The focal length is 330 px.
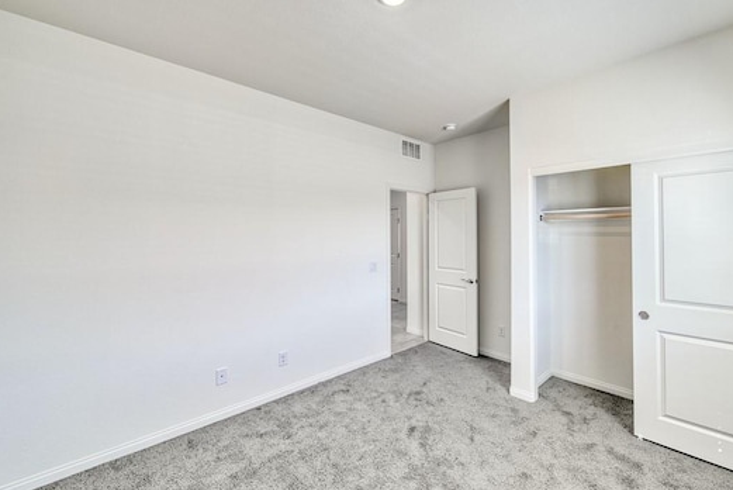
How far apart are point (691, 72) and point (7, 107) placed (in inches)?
160

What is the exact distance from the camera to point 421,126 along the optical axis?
11.8 ft

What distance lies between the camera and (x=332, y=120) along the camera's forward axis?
336cm

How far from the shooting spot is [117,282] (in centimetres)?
231

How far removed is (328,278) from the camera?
3.39m

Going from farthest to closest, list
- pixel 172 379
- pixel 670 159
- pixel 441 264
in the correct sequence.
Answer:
1. pixel 441 264
2. pixel 172 379
3. pixel 670 159

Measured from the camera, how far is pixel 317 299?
3309 mm

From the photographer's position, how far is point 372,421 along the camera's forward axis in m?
2.62

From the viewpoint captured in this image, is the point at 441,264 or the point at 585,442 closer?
the point at 585,442

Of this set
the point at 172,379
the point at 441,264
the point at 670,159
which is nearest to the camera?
the point at 670,159

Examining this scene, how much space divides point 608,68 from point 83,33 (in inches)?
137

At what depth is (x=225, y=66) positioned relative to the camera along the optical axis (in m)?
2.48

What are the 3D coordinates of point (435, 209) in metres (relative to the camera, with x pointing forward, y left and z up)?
(4.27, -0.92, 0.48)

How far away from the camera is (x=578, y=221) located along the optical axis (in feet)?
9.94

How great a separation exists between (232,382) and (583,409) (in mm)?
2847

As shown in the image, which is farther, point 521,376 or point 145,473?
point 521,376

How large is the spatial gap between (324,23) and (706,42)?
92.1 inches

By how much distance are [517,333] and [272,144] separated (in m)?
2.73

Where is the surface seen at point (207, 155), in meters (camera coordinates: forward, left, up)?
(2.64, 1.20, 0.69)

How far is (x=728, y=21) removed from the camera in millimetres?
1729

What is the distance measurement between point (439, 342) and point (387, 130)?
108 inches

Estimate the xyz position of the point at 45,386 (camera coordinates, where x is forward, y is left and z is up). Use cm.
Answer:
(213, 185, -81)

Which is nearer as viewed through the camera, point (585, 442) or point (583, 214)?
point (585, 442)
